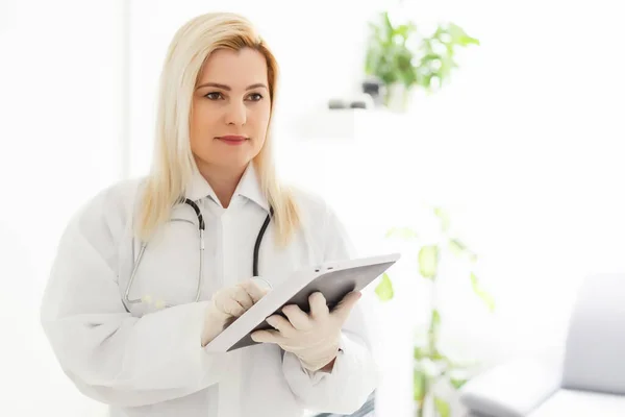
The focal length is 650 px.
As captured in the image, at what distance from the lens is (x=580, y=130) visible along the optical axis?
2.84 meters

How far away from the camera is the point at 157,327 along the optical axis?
3.25ft

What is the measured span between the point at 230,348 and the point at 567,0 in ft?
8.23

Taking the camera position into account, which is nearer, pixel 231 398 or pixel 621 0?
pixel 231 398

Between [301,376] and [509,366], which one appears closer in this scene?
[301,376]

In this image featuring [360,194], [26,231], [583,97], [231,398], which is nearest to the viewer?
[231,398]

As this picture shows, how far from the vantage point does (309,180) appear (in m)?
2.23

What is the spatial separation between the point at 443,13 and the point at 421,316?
4.80ft

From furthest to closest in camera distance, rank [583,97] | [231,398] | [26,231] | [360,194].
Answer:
[583,97] → [360,194] → [26,231] → [231,398]

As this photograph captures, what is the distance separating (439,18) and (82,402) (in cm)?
242

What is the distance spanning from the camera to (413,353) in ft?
9.48

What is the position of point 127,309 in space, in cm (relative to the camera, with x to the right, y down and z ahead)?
(-30, 16, 106)

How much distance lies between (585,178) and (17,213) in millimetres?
2353

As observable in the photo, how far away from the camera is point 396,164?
8.64 feet

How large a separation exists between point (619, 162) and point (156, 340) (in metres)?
2.40

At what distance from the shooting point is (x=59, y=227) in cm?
144

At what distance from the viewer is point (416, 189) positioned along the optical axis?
116 inches

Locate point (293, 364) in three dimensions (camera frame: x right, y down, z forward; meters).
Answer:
(-0.03, 0.26, 1.08)

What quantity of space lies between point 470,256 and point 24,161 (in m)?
1.95

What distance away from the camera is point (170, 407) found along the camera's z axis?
1.05 m

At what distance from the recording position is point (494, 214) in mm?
3008

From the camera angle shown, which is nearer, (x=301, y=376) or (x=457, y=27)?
(x=301, y=376)

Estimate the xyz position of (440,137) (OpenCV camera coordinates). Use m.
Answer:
(0.62, -0.34, 3.13)
